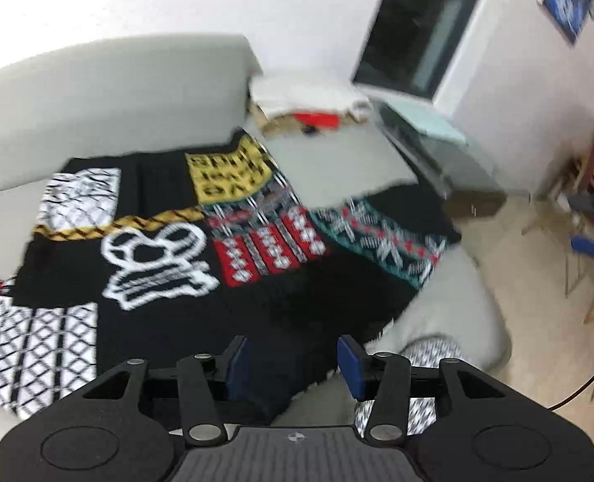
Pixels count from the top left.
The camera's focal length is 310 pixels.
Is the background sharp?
No, the background looks soft and somewhat blurry.
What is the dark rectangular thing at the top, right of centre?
a dark glass panel
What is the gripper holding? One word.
Nothing
Find the depth of the surface at (x=406, y=115). I need it in inches. Digits only.
33.5
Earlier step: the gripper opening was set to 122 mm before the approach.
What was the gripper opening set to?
122 mm
How far is the surface at (x=231, y=189) from me, looking through this camera? I need it in inches. Digits only.
20.0
What distance is the grey sofa at (x=87, y=100) from the camera at? I need it in inches. Digits only.
18.0
